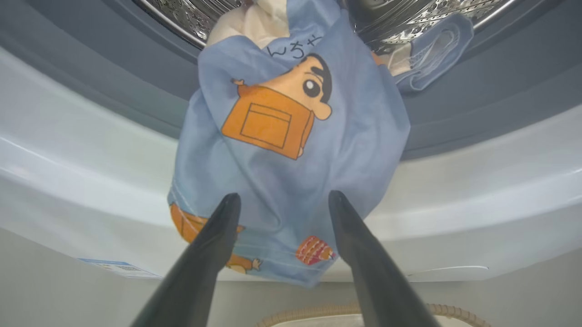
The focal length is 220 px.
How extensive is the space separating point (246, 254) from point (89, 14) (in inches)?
5.16

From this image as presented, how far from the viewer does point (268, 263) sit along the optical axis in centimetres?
10.3

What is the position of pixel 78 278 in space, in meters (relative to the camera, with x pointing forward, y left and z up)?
(0.345, 0.339, -0.191)

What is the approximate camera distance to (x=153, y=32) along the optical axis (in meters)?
0.124

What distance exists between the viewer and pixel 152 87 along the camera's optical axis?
108mm

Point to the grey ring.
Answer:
[114, 77]

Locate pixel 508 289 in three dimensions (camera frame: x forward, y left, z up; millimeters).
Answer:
(332, -341, -202)

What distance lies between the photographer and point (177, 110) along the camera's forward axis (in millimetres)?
112

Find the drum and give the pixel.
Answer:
[181, 17]

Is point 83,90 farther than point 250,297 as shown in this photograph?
No

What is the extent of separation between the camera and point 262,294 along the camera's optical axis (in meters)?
0.337

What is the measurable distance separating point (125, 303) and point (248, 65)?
41.3 centimetres

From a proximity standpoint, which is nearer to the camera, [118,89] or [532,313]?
[118,89]

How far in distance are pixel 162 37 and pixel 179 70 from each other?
2.4cm

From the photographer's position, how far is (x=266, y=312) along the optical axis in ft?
1.061

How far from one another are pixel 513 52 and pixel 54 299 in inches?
23.23

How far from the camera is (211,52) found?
93mm

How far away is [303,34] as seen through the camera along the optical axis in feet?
0.366

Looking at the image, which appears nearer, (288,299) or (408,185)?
(408,185)
